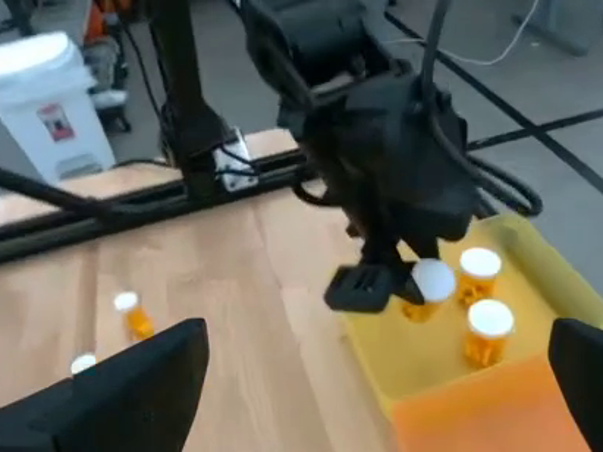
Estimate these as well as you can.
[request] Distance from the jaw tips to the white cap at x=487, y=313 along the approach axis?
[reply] Roughly 13.1 in ahead of the tips.
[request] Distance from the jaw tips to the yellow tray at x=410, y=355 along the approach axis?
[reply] Roughly 14.3 in ahead of the tips.
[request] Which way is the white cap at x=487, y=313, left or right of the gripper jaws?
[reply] Right, that's it.
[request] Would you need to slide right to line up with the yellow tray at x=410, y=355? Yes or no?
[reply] yes
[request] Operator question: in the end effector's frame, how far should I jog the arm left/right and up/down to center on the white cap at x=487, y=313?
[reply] Go 5.8 in to the right and 6.6 in down.
